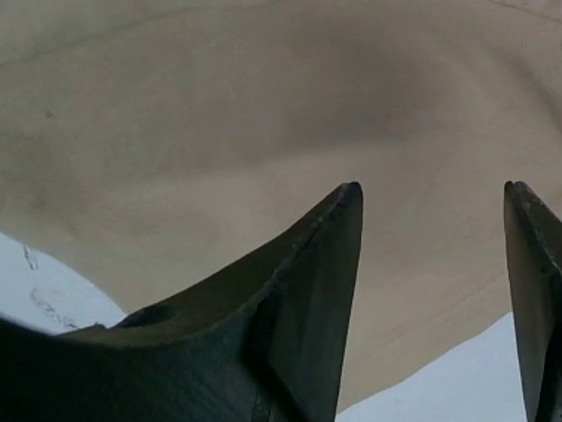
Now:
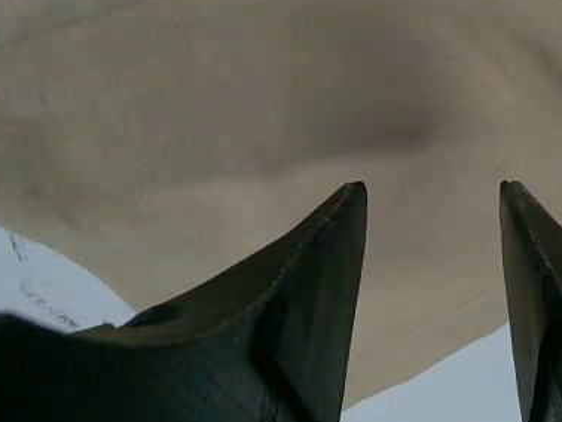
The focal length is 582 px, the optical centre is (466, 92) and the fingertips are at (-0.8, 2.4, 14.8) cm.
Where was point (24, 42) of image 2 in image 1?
[34, 60]
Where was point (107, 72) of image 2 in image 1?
[112, 87]
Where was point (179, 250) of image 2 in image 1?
[176, 256]
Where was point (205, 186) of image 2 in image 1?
[203, 194]
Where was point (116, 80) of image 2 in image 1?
[120, 96]
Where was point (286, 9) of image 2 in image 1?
[282, 28]
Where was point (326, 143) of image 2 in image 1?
[317, 152]
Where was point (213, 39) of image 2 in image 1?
[213, 55]
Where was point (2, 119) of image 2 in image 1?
[11, 134]
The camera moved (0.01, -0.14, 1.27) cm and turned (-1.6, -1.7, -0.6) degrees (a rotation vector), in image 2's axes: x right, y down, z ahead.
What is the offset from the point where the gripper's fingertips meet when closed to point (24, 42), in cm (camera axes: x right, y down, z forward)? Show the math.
Match in image 1: (34, 60)
Lens distortion: small
Without the rotation = (34, 60) rotated by (1.6, 1.7, 0.6) degrees = (60, 40)
Disparity in x = 60 − 24 = 36 px
Pixels from centre = 60 − 466 = -406 px
Depth = (focal length × move right − pixels from centre × move ahead) ÷ disparity = (582 × 0.01 − (-406) × 1.27) ÷ 36 = (5.82 − (-515.62)) ÷ 36 = 521.44 ÷ 36 = 14.5 cm
Right of the camera ≈ -11.2 cm
Down from the camera ≈ -1.3 cm
From the fingertips = (right, down, depth) − fingertips = (-11.2, -1.3, 14.5) − (-0.8, 2.4, 14.8) = (-10.4, -3.7, -0.3) cm
Between the fingers? no
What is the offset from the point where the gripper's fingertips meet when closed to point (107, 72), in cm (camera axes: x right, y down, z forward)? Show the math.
Match in image 1: (112, 87)
Lens distortion: small
Without the rotation = (112, 87) rotated by (1.6, 1.7, 0.6) degrees = (135, 67)
Disparity in x = 135 − 107 = 28 px
Pixels from centre = 135 − 466 = -331 px
Depth = (focal length × move right − pixels from centre × move ahead) ÷ disparity = (582 × 0.01 − (-331) × 1.27) ÷ 28 = (5.82 − (-420.37)) ÷ 28 = 426.19 ÷ 28 = 15.2 cm
Right of the camera = (x − centre x) × depth ÷ focal length = (107 − 466) × 15.2 ÷ 582 = -9.4 cm
Down from the camera = (y − centre y) × depth ÷ focal length = (72 − 92) × 15.2 ÷ 582 = -0.5 cm
From the fingertips = (right, down, depth) − fingertips = (-9.4, -0.5, 15.2) − (-0.8, 2.4, 14.8) = (-8.6, -2.9, 0.4) cm
Between the fingers? no
